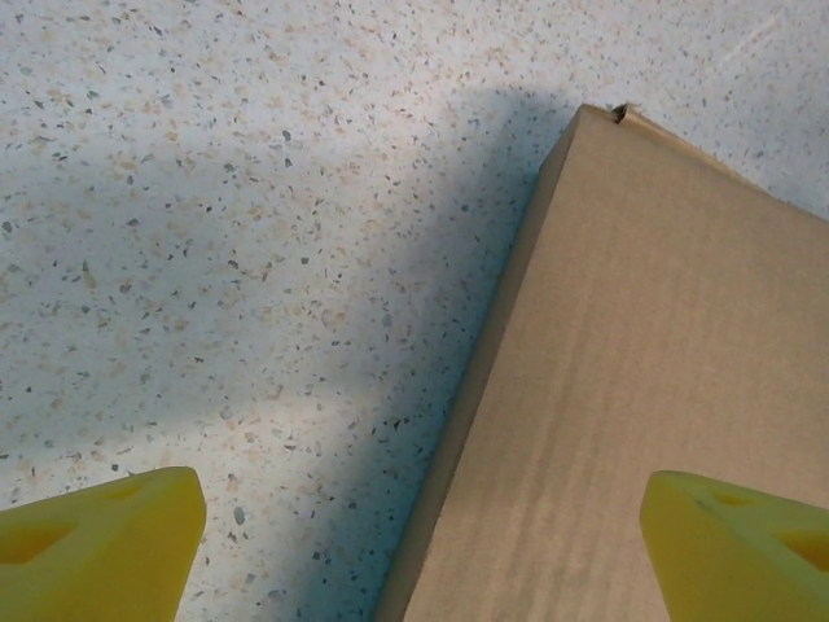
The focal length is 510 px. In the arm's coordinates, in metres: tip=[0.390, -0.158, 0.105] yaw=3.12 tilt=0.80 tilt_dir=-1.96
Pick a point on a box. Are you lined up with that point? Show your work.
Box: pixel (654, 337)
Where the gripper would land, going straight down: (329, 471)
Gap right in the picture: about 0.097 m
Gap up in the picture: about 0.045 m
Picture right, in the arm's axes = (cos(yaw), sin(yaw)) = (cos(3.12), sin(3.12)) = (-1.000, 0.022)
Picture up, in the arm's axes = (-sin(yaw), cos(yaw)) = (-0.022, -1.000)
Move = gap right * picture right + gap up * picture up = 0.097 * (-1.000, 0.022) + 0.045 * (-0.022, -1.000) = (-0.098, -0.043) m
Goal = tip + move = (0.390, -0.158) + (-0.098, -0.043) = (0.292, -0.201) m
Length of the move = sqrt((-0.098)^2 + (-0.043)^2) = 0.107 m
Lined up (within 0.02 m)? 0.107 >= 0.02, so no
